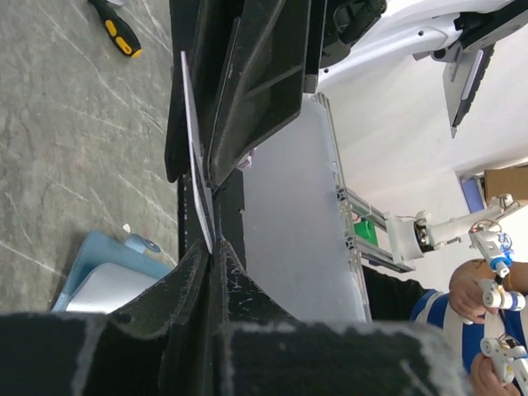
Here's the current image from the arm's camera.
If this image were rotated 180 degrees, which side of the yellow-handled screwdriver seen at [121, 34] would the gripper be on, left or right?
left
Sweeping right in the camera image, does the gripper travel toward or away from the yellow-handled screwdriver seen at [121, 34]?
away from
